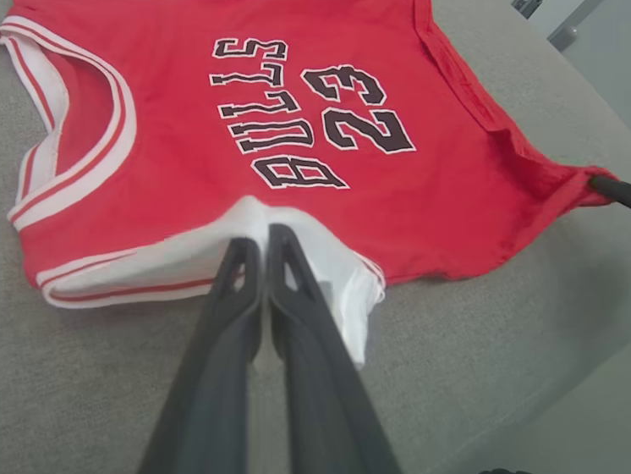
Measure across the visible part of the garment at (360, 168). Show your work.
True span ≈ 40.8 cm
Edge pixels: (43, 120), (591, 204)
Span in pixels = √((591 − 43)² + (204 − 120)²) = 554 px
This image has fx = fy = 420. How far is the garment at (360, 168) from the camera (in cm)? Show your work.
Distance = focal length × true span / span in pixels = 420 × 40.8 / 554 = 30.9 cm
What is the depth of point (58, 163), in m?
0.23
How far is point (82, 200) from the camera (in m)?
0.22
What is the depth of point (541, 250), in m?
0.35
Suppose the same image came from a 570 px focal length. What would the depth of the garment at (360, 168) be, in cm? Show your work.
Distance = focal length × true span / span in pixels = 570 × 40.8 / 554 = 42.0 cm
